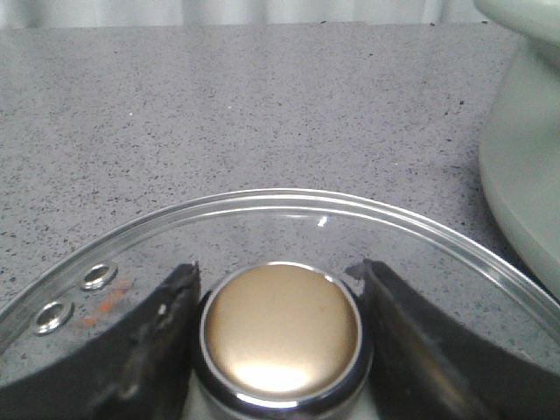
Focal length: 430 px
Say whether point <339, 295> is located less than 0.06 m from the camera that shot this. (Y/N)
N

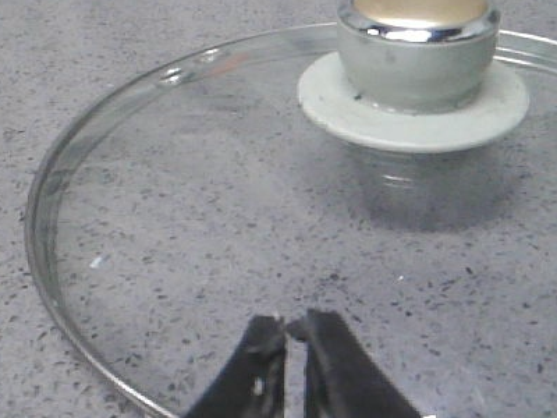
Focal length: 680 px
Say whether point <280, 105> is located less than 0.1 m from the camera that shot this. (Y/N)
N

